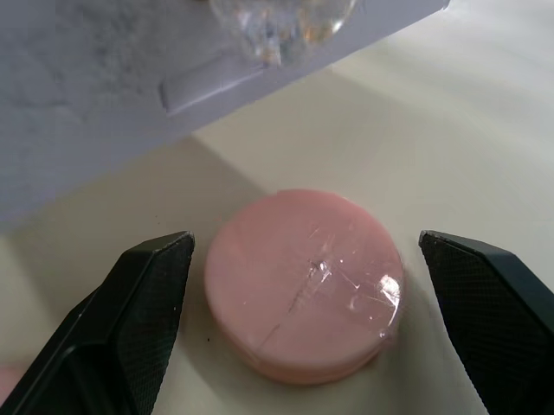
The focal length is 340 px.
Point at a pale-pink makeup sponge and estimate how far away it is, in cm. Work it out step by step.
Pixel: (305, 277)
Edges: (251, 204), (362, 365)
Apparent span = √((362 − 251)² + (365 − 204)²) = 196 px
Physical span ≈ 5.1 cm
Depth = focal length × physical span ÷ apparent span = 340 × 5.1 ÷ 196 = 8.8 cm
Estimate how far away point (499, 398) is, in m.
0.066
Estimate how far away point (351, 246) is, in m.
0.092
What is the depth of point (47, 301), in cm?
9.9
